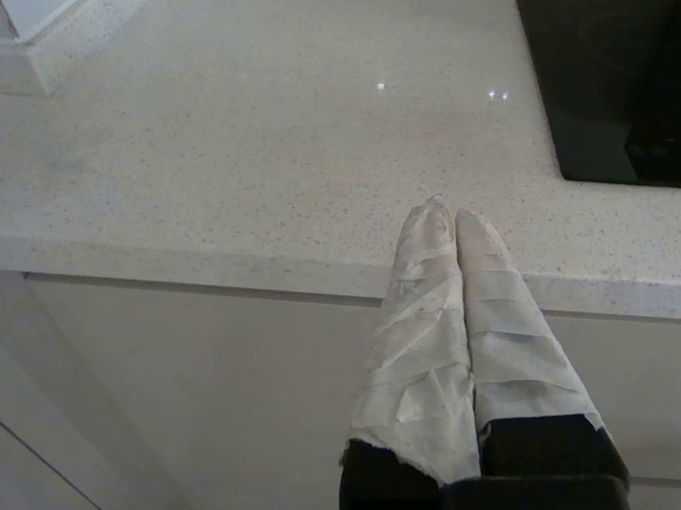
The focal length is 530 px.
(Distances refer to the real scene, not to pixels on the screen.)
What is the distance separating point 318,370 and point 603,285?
0.260 m

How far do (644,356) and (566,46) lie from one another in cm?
34.7

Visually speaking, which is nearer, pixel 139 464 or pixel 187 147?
pixel 187 147

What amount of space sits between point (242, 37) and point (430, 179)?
302 millimetres

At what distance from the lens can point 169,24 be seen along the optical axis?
1.994 feet

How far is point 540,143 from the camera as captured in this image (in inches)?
17.48

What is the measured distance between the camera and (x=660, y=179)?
40.2 centimetres

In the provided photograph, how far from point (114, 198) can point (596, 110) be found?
42.4cm

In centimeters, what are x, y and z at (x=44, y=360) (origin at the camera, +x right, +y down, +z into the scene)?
(-28.6, 10.2, 54.7)

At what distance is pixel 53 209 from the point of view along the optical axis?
414 millimetres

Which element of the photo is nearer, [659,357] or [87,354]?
[659,357]

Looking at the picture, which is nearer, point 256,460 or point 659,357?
point 659,357

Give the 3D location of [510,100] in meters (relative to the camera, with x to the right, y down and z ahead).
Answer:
(0.164, -0.149, 0.491)

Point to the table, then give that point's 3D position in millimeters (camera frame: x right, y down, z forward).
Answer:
(204,136), at (-115, -102, 466)

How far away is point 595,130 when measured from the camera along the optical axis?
17.68 inches

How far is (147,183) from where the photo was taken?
42.9cm

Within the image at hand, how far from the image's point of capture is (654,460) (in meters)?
0.539

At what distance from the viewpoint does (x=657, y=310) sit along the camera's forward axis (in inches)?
13.91
